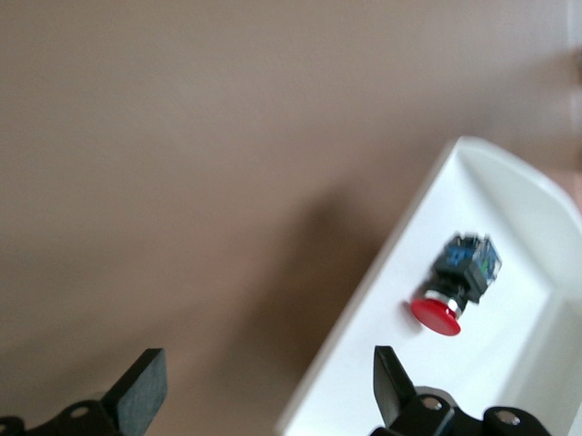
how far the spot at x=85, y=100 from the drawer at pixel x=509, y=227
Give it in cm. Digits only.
39.7
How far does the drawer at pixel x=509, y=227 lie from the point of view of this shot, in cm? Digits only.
34.2
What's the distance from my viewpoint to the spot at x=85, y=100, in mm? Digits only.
281
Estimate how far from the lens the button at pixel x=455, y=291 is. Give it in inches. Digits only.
11.5
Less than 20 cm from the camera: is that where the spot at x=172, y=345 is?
No
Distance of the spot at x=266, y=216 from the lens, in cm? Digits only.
37.2
